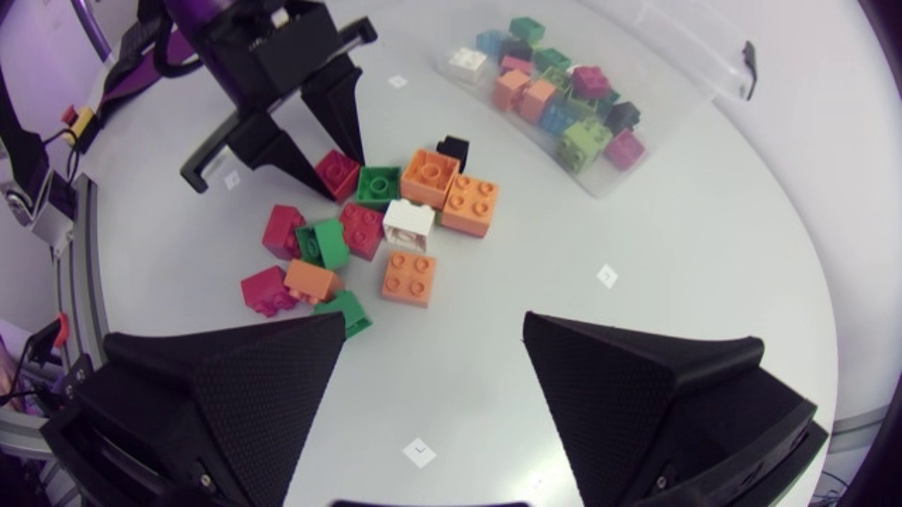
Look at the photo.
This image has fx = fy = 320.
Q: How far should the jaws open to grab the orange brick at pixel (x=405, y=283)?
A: 3.2 cm
